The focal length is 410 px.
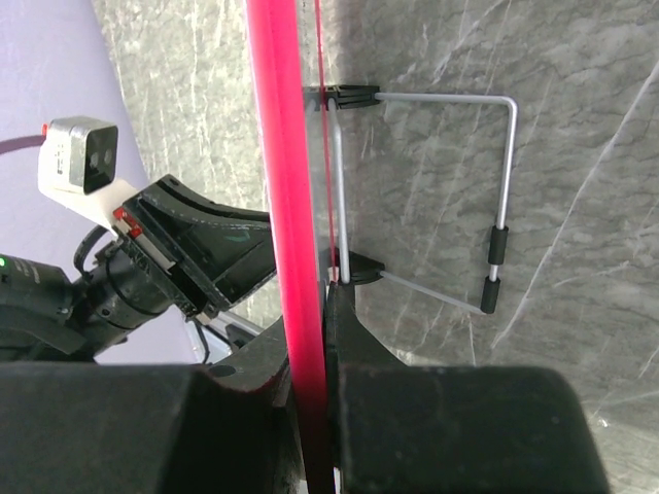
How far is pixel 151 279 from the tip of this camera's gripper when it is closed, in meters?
0.17

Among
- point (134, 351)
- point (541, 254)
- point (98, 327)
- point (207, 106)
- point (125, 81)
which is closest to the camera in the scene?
point (541, 254)

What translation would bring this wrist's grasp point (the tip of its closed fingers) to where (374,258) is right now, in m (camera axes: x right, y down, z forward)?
(0.038, -0.006, 0.220)

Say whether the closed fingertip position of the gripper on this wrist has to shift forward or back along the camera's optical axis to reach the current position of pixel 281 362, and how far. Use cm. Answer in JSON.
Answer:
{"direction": "back", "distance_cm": 6.9}

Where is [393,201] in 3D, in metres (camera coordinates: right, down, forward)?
(0.045, -0.036, 0.328)

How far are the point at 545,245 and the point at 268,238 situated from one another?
18.2 cm

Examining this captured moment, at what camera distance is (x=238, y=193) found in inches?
19.47

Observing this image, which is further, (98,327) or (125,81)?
(125,81)

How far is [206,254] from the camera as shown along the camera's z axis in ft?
0.92

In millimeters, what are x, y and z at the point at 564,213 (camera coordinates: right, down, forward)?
(135, -19, 240)

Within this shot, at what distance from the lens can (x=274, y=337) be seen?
9.5cm

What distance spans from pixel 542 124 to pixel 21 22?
69.6cm

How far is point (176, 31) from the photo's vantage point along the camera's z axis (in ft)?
1.51

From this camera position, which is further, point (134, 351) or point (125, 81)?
point (134, 351)

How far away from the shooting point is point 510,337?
29.8cm

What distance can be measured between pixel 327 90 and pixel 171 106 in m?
0.32

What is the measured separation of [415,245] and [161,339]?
652 mm

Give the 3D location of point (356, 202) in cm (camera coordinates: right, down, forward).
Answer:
(1.6, -3.8, 35.8)

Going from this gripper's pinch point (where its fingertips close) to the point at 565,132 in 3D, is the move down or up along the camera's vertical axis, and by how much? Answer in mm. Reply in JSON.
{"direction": "up", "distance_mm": 81}

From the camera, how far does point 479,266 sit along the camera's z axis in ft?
0.97

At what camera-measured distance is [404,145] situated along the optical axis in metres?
0.30

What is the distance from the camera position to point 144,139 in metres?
0.64

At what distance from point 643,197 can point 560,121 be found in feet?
0.19

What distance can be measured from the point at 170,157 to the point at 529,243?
1.694ft

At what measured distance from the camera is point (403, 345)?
1.262ft

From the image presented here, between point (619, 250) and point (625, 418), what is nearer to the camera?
point (619, 250)

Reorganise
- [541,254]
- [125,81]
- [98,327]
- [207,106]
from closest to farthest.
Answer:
[541,254] → [98,327] → [207,106] → [125,81]
